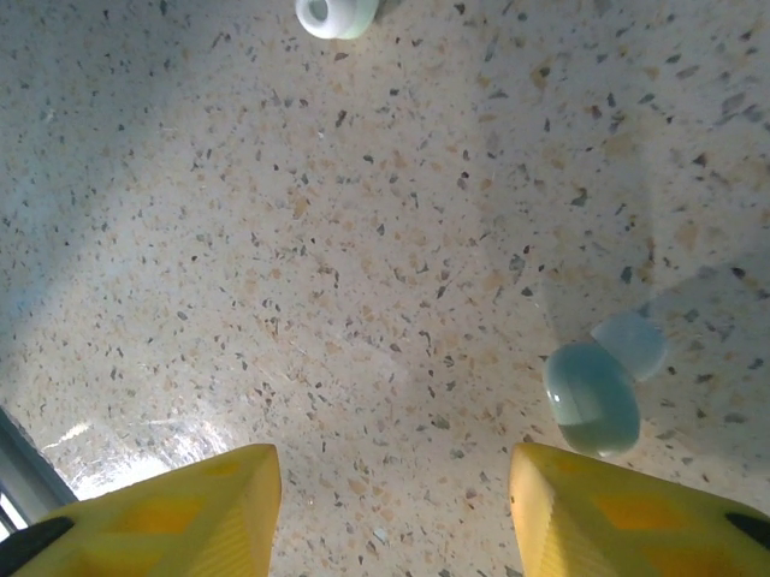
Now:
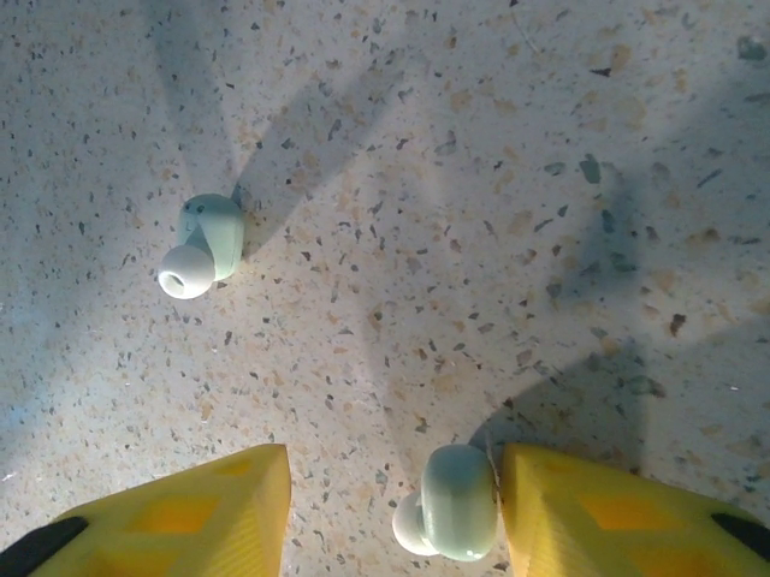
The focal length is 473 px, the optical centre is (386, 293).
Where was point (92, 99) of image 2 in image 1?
out of view
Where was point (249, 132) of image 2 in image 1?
out of view
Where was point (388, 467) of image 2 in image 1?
[527, 250]
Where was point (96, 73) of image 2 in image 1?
out of view
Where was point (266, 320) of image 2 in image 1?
[394, 92]
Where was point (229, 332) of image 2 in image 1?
[342, 112]
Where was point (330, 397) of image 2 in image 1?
[465, 175]
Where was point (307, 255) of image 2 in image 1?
[460, 8]
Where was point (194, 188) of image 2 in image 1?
out of view
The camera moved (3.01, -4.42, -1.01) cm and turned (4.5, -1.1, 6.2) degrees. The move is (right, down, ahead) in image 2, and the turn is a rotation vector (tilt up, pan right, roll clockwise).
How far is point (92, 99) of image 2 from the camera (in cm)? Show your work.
Match in image 1: out of view, so can't triangulate
Depth by eye ≈ 14.6 cm
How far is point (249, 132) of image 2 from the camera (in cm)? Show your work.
Match in image 1: out of view, so can't triangulate
Depth by eye ≈ 11.7 cm
